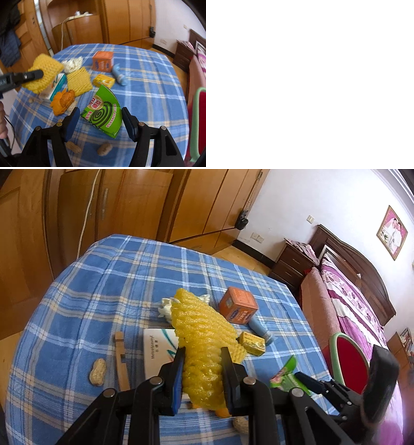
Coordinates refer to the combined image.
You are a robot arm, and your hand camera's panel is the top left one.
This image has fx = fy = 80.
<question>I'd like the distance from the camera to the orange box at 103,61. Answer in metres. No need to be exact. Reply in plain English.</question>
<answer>The orange box at 103,61 is at a depth of 0.19 m.</answer>
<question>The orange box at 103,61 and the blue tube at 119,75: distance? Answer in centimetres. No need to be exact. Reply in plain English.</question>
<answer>The actual distance between the orange box at 103,61 and the blue tube at 119,75 is close to 5 cm.</answer>
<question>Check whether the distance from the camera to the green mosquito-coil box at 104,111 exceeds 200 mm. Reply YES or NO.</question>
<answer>NO.</answer>
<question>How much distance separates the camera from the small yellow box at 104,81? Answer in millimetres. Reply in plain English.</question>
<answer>The camera sees the small yellow box at 104,81 at a depth of 169 mm.</answer>
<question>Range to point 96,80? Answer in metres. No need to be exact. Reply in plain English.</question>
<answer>Along the camera's viewing axis, point 96,80 is 0.17 m out.</answer>
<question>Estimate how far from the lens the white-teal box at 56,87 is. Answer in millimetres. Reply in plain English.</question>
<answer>The z-distance from the camera to the white-teal box at 56,87 is 175 mm.</answer>
